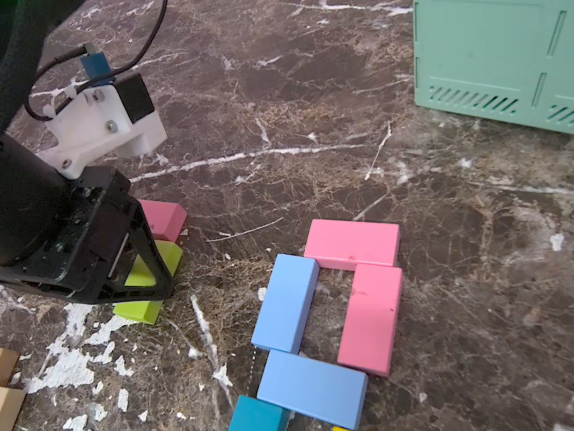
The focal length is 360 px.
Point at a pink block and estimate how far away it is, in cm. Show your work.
Pixel: (368, 331)
Edges: (363, 370), (377, 265)
Apparent span = sqrt((377 - 363)^2 + (370 - 265)^2) = 106 px
Real span ≈ 6.1 cm
Distance from the camera = focal length * real span / apparent span = 360 * 6.1 / 106 = 20.7 cm
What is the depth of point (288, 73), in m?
0.355
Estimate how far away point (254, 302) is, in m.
0.260
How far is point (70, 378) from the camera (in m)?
0.278
